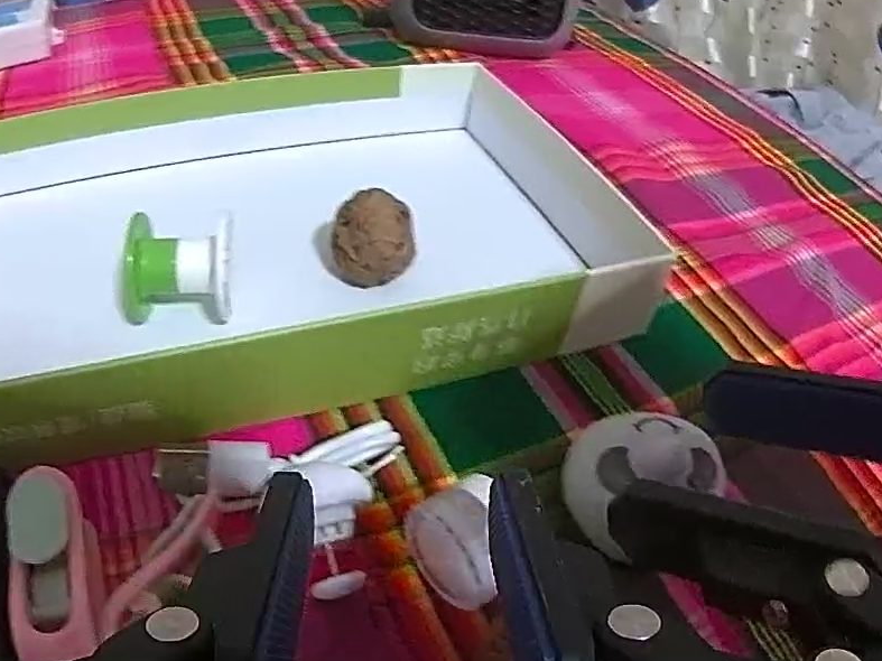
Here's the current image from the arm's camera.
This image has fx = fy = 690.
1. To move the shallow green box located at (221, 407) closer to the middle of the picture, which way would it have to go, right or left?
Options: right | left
right
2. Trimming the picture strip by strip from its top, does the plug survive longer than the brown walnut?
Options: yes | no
yes
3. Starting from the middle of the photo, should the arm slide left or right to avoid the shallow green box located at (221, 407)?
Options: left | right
right
